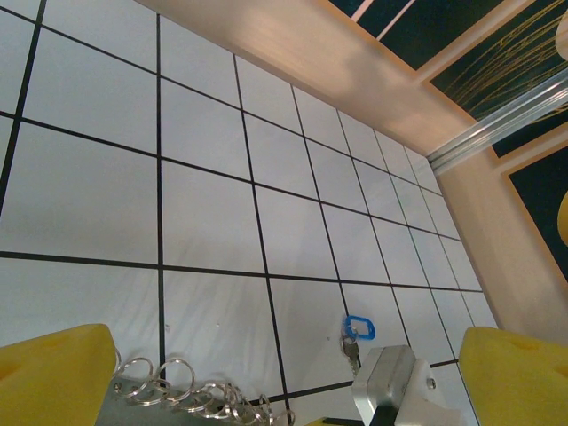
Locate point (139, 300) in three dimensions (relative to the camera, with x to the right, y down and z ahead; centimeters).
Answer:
(-9.7, 5.8, 23.7)

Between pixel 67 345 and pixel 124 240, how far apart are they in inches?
7.27

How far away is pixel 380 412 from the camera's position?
6.41 inches

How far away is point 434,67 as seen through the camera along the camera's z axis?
57.2cm

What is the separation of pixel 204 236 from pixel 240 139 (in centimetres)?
13.4

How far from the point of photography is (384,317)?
1.332 feet

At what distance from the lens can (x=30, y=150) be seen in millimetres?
235

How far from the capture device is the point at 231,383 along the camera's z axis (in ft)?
0.83

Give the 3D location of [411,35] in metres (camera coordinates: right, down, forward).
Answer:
(0.188, -0.262, 0.508)

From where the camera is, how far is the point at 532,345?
77 mm

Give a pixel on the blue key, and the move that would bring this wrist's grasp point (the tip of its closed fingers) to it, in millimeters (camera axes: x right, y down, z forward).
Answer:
[358, 329], offset (77, 85, 271)

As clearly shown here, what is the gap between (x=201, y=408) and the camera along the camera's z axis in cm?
23.1

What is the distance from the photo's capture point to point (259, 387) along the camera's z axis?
0.27 meters

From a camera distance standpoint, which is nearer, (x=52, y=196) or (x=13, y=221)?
(x=13, y=221)

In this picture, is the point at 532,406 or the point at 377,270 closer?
the point at 532,406

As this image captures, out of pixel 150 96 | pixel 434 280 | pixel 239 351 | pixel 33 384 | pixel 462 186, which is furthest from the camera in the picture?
pixel 462 186

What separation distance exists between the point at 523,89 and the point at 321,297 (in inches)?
24.13

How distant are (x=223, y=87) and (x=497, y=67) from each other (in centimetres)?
49.2
